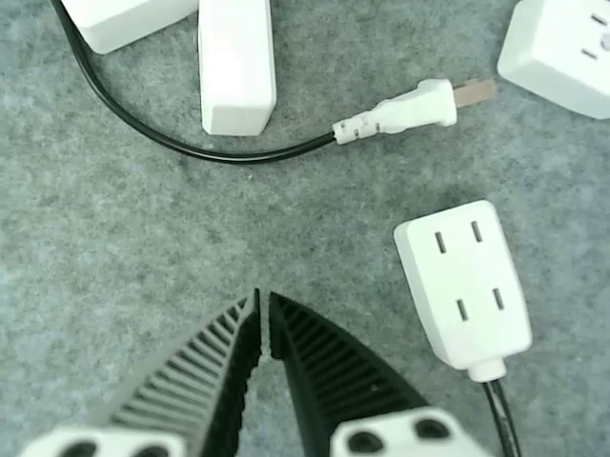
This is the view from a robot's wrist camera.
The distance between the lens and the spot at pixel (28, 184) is 17 centimeters.
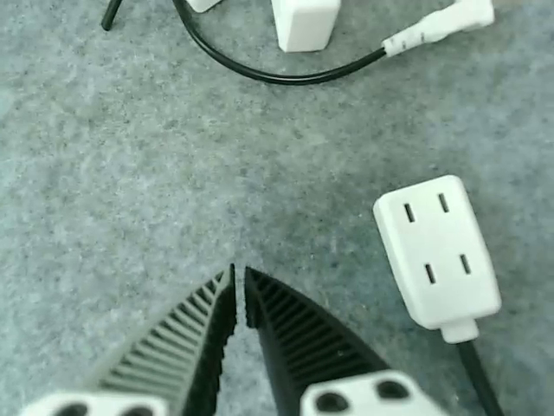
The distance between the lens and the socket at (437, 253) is 13 centimeters.
